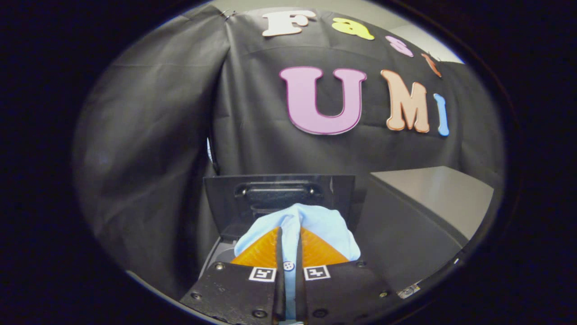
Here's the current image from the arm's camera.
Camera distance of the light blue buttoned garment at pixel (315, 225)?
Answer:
136mm
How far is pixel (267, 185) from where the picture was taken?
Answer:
296mm
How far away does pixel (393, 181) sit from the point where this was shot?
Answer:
238mm
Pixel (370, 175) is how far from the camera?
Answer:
298mm
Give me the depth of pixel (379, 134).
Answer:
465mm
